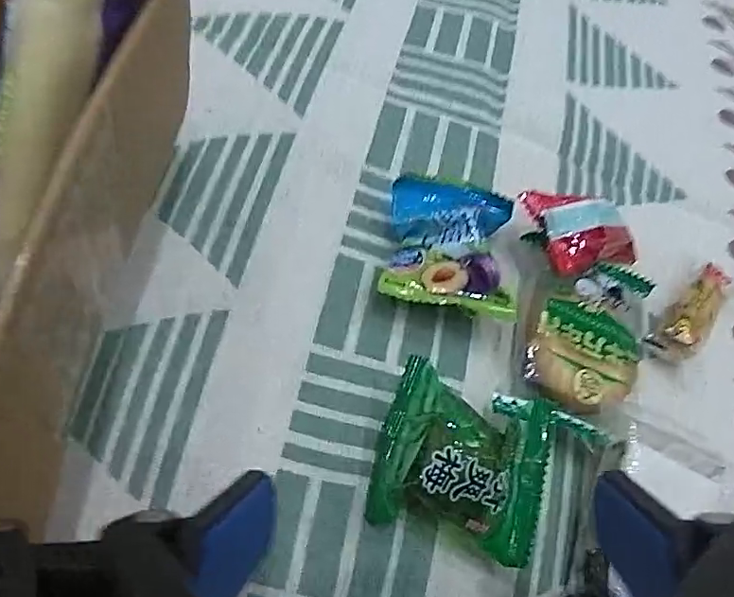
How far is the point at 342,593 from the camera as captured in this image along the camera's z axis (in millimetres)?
198

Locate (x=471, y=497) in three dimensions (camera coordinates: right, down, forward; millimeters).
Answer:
(29, 56, 191)

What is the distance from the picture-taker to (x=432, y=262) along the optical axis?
23.7cm

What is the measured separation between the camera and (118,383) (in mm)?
210

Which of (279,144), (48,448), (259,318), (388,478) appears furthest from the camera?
(279,144)

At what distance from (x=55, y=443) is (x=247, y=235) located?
11.0 centimetres

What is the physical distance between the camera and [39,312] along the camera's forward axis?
134 millimetres

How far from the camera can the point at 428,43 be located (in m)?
0.319

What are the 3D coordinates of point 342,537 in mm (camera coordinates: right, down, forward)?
(-8, 73, 206)

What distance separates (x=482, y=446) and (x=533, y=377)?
49 mm

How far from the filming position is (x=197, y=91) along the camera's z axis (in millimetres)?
269

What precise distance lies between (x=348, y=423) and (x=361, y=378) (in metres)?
0.016

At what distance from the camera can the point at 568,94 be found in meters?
0.323

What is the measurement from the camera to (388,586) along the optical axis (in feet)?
0.663

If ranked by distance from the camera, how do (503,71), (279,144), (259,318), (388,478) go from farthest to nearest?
(503,71)
(279,144)
(259,318)
(388,478)

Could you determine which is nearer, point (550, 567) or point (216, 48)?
point (550, 567)

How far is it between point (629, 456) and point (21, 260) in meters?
0.184

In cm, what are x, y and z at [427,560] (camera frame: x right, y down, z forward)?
(1.8, 8.1, 20.7)

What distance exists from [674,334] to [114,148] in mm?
211

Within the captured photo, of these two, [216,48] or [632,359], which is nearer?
[632,359]

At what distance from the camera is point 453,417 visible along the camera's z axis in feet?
0.663

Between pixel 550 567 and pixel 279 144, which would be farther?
pixel 279 144

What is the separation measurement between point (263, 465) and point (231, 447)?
0.011 metres
